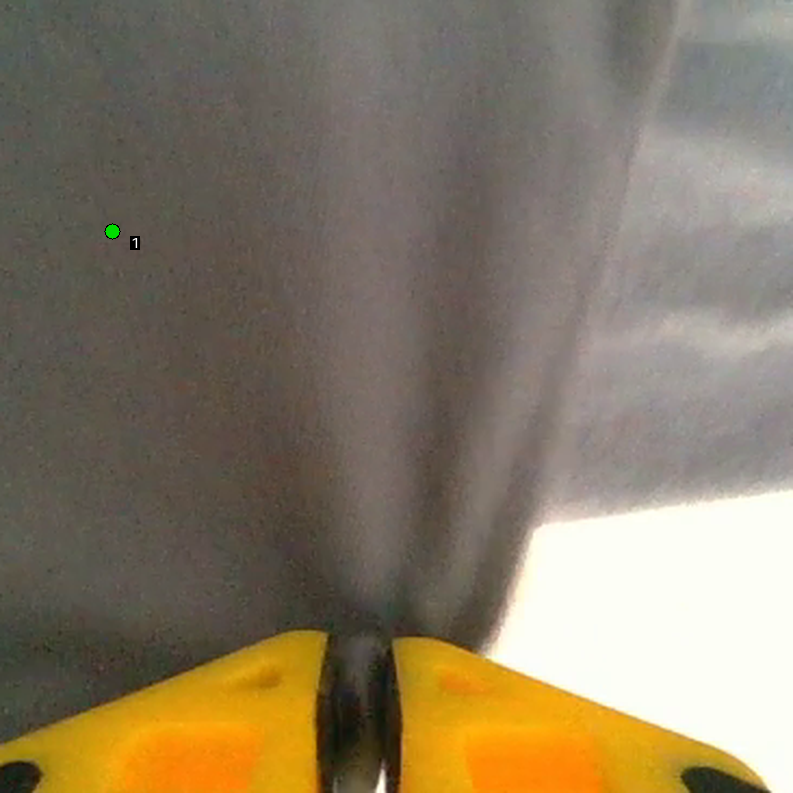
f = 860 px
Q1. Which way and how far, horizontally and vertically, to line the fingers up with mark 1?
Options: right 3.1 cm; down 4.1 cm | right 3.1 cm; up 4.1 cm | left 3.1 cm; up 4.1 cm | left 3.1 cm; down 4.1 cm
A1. left 3.1 cm; up 4.1 cm

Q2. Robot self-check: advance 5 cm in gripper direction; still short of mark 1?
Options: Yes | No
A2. No

